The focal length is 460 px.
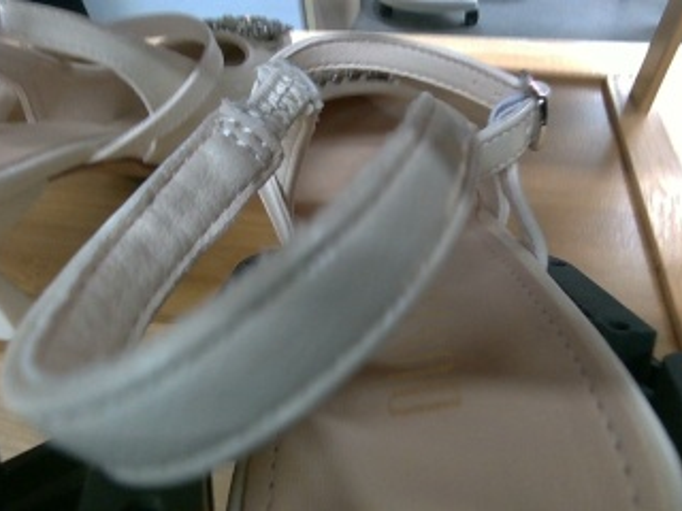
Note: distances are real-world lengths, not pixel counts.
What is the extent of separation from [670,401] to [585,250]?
118 millimetres

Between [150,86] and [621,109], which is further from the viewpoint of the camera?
[621,109]

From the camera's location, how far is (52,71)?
175 millimetres

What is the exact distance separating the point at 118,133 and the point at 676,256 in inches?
7.75

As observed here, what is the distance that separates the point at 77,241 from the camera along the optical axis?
19.6 cm

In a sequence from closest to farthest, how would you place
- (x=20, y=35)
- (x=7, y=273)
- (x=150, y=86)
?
(x=20, y=35) < (x=150, y=86) < (x=7, y=273)

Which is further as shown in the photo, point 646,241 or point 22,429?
point 646,241

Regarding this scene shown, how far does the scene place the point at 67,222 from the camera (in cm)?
20.5

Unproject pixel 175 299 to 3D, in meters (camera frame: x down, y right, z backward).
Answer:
(0.016, -0.059, -0.170)

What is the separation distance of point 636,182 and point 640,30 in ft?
5.821

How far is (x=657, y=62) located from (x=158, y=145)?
218 millimetres

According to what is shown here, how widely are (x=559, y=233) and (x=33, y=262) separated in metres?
0.209

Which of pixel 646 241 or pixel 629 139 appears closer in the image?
pixel 646 241

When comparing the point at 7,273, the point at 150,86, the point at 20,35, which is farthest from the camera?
the point at 7,273

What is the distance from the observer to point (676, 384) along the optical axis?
6.0 cm

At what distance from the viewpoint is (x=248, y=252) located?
184 mm

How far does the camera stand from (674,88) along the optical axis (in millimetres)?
245

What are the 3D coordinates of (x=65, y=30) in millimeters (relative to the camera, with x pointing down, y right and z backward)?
(-68, -83, -141)

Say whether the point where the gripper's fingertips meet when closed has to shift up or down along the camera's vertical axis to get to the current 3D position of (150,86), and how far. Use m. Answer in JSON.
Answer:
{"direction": "up", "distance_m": 0.065}

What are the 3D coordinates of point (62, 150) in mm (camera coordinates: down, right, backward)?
(-30, -79, -135)

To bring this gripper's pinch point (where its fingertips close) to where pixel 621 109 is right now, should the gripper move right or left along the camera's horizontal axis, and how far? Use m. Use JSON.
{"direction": "right", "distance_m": 0.125}

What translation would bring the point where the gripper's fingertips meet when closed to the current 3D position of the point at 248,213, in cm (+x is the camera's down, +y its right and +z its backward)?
(-2.4, -5.2, -8.6)

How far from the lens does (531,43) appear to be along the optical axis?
0.912ft

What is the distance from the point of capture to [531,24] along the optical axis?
1.620 metres

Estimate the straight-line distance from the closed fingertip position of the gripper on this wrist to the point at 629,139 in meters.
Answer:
0.161

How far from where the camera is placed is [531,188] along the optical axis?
0.634 ft

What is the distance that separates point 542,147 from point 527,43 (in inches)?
4.21
